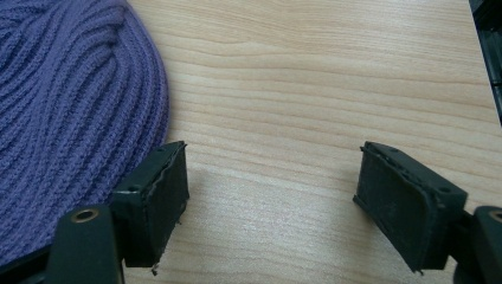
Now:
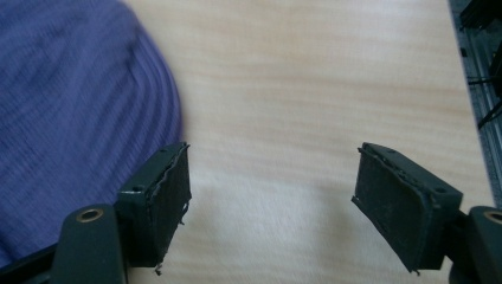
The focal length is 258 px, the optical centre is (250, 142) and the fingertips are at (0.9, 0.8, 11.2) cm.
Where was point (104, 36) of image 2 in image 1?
[87, 16]
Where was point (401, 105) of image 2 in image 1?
[413, 98]
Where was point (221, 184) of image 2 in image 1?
[211, 179]
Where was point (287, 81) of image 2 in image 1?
[287, 69]
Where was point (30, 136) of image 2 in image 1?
out of view
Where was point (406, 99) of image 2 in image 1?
[419, 92]
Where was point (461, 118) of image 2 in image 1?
[481, 113]
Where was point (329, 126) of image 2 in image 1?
[332, 118]
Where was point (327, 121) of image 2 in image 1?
[330, 113]
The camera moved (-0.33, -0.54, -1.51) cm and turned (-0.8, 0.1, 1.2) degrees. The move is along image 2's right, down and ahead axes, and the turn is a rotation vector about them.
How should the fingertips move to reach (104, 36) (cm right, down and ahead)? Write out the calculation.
Match in image 1: (87, 16)
Lens distortion: small
Without the rotation = (87, 16) rotated by (0.8, -0.1, -1.2) degrees = (83, 15)
Shift in x = 83 - 104 = -21 px
Pixels from centre = 83 - 250 = -167 px
Depth = (focal length × move right - pixels from centre × move ahead) / shift = (258 × (-0.33) - (-167) × (-1.51)) / (-21) = (-85.14 - 252.17) / (-21) = -337.31 / (-21) = 16.1 cm
Right of the camera = (x - centre x) × depth / focal length = (104 - 250) × 16.1 / 258 = -9.1 cm
Down from the camera = (y - centre y) × depth / focal length = (36 - 142) × 16.1 / 258 = -6.6 cm
Offset = (right, down, depth) - fingertips = (-9.1, -6.6, 16.1) - (0.9, 0.8, 11.2) = (-10.0, -7.4, 4.9) cm
Between the fingers? no
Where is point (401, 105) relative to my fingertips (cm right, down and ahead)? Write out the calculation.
Match in image 1: (413, 98)
Lens distortion: small
Without the rotation = (413, 98) rotated by (0.8, -0.1, -1.2) degrees = (412, 91)
Shift in y = 91 - 105 = -14 px
Pixels from centre = 91 - 142 = -51 px
Depth = (focal length × move down - pixels from centre × move ahead) / shift = (258 × (-0.54) - (-51) × (-1.51)) / (-14) = (-139.32 - 77.01) / (-14) = -216.33 / (-14) = 15.5 cm
Right of the camera ≈ 9.3 cm
Down from the camera ≈ -2.2 cm
Offset = (right, down, depth) - fingertips = (9.3, -2.2, 15.5) - (0.9, 0.8, 11.2) = (8.4, -3.0, 4.3) cm
Between the fingers? no
